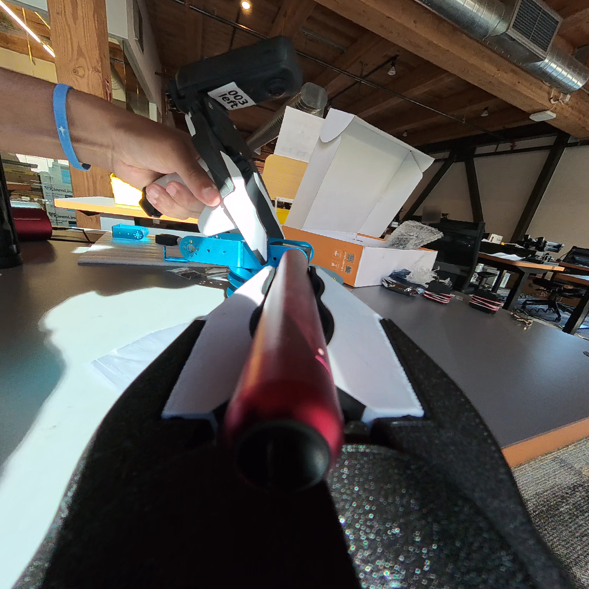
Tell me the distance from the camera to the point at (x=571, y=191). Measure in meters. Digits only.

4.643

Judge whether the red electric screwdriver at pixel (x=286, y=350) lies more than 0.04 m away from the camera.

yes

Depth estimate for the bracket at pixel (x=217, y=252), please. Measure in meters. Digits only.

0.236

I need to know which is nearer the camera, the point at (x=338, y=189) or the point at (x=116, y=20).

point at (x=338, y=189)

How far into the scene is the point at (x=446, y=36), counting from the camera? Measure in meters. Digits only.

2.686

Does the point at (x=148, y=353) or the point at (x=404, y=335) sit farther from the camera?

point at (x=148, y=353)

Checking: how far is the point at (x=119, y=98) from my camera right now? Measure in meters. Digits only.

3.402

